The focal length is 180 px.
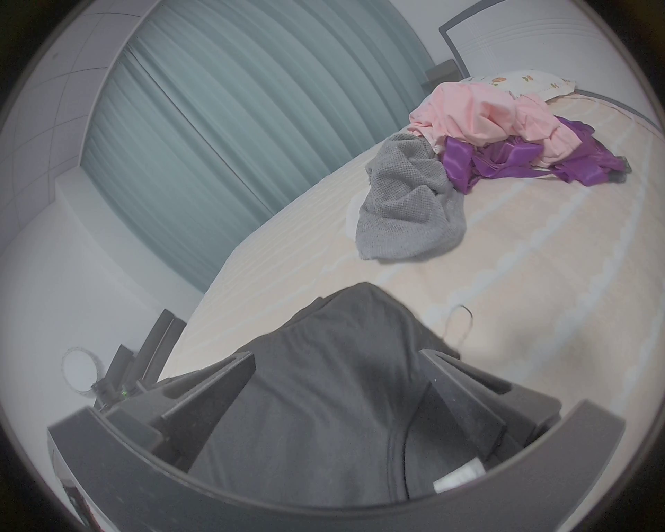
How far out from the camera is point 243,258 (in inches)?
32.80

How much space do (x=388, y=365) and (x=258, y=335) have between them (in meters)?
0.238

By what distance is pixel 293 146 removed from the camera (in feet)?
3.700

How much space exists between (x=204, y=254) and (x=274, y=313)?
1975 mm

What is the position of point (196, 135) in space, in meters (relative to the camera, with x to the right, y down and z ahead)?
(-1.088, -1.037, 1.009)

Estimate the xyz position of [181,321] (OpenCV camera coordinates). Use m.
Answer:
(-1.851, 0.684, 1.741)

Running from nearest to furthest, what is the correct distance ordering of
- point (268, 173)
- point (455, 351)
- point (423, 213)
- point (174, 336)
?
point (455, 351) < point (423, 213) < point (268, 173) < point (174, 336)

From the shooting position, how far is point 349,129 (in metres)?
1.063

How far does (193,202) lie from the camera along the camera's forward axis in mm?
1374

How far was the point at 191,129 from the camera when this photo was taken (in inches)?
38.29

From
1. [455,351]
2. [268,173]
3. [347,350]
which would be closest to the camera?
[455,351]

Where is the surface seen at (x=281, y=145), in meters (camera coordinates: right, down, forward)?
(-0.369, -0.865, 1.120)

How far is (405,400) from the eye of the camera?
0.106 meters

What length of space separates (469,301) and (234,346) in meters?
0.386

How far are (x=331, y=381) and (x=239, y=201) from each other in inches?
63.44

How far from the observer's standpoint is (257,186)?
1305 millimetres

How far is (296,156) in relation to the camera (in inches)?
46.08

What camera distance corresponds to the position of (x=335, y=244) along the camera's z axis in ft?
1.107

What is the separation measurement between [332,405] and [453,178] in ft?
0.977

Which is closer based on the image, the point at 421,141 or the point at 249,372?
the point at 249,372

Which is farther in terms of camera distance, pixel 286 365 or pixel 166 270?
pixel 166 270

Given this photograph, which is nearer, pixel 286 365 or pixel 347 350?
pixel 347 350

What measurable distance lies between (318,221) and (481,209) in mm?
395
